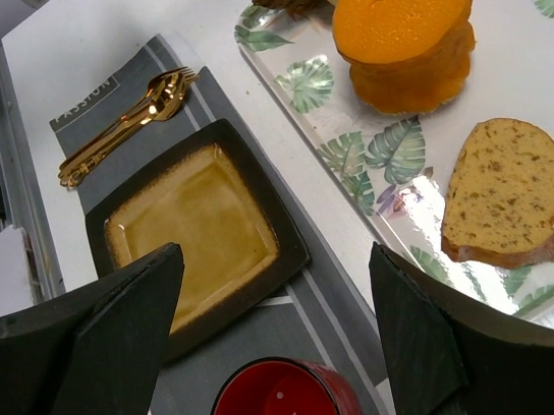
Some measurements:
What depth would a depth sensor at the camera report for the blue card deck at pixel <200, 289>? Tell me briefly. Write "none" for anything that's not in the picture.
none
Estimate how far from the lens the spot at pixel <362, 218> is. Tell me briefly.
35.7 cm from the camera.
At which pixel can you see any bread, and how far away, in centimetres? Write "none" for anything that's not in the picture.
<504, 199>, 29.3 cm
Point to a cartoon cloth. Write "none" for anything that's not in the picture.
none
